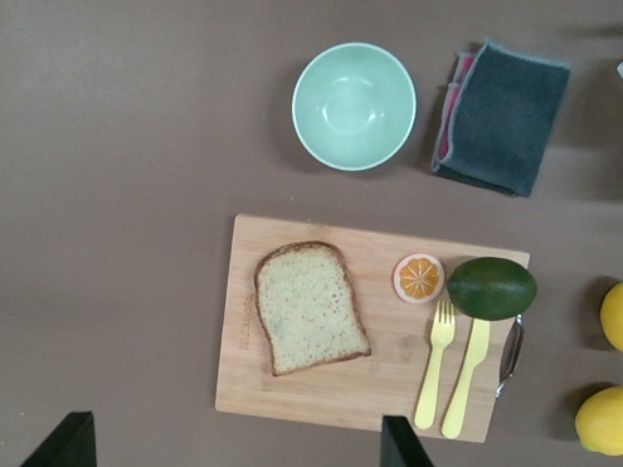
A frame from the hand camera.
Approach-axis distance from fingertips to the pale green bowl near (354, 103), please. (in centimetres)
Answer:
37.4 centimetres
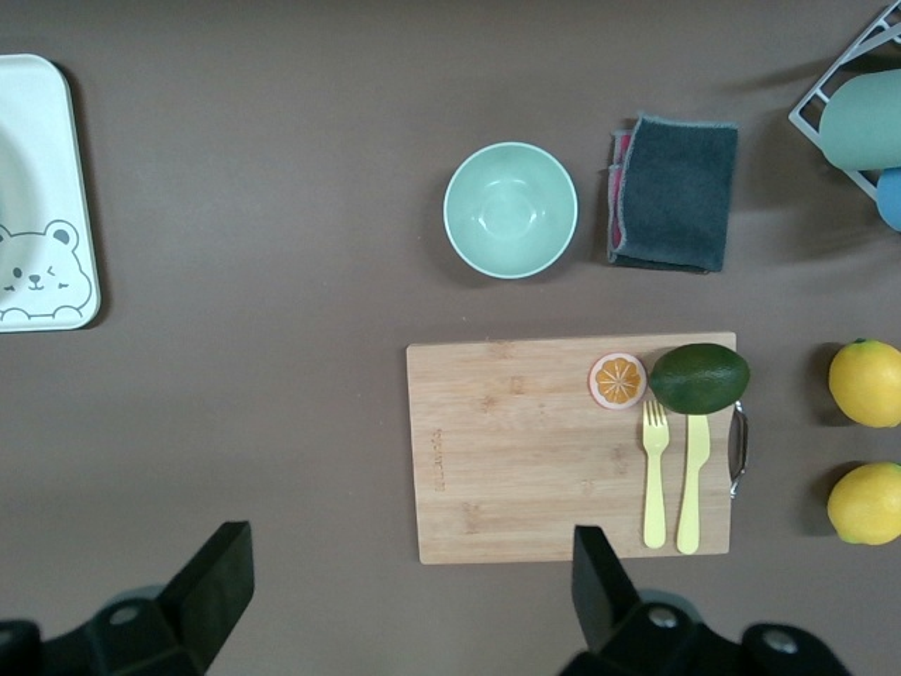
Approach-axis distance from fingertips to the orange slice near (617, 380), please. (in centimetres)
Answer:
38.3 centimetres
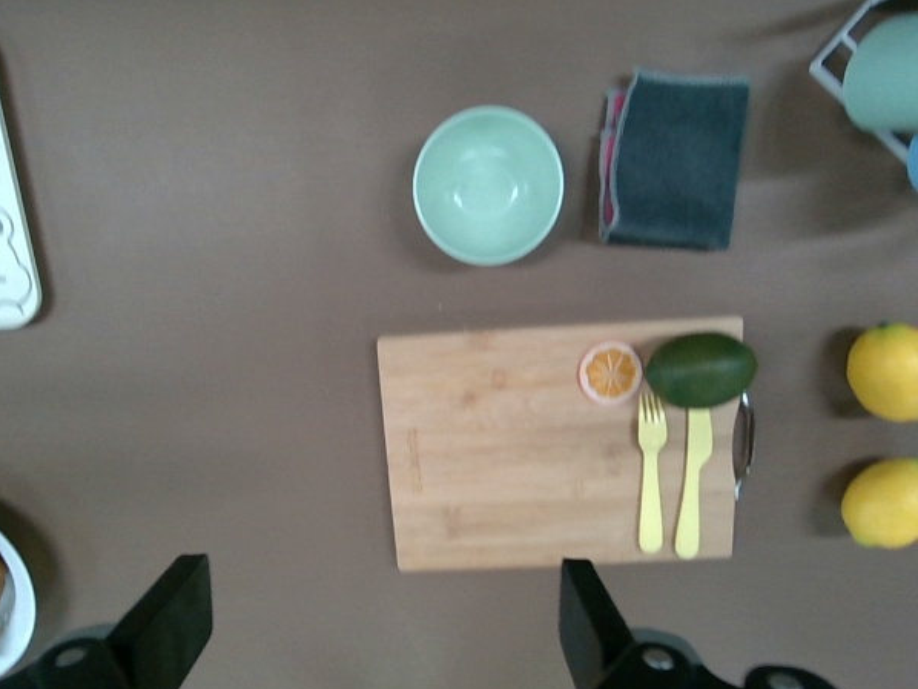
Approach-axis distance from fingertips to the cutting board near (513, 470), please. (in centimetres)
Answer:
39.8 centimetres
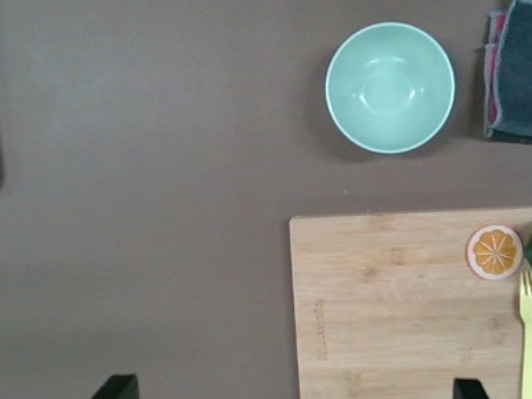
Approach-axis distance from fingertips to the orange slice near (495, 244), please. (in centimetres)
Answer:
38.4 centimetres
